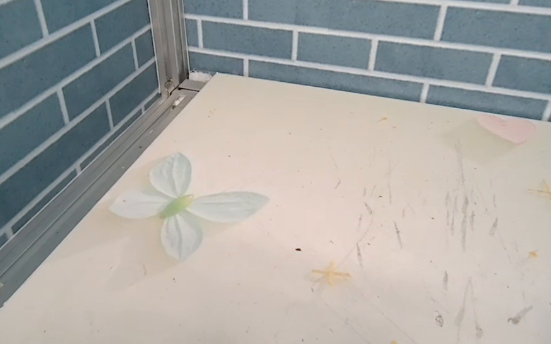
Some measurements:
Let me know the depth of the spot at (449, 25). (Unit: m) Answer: The depth is 0.435m.
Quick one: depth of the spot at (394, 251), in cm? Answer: It's roughly 29.4cm from the lens.
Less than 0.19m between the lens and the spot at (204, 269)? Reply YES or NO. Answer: NO
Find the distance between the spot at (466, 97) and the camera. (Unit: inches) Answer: About 18.6in.
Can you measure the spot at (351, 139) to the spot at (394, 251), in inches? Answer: I'd say 4.9in.
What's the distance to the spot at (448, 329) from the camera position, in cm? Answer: Approximately 25.3cm.
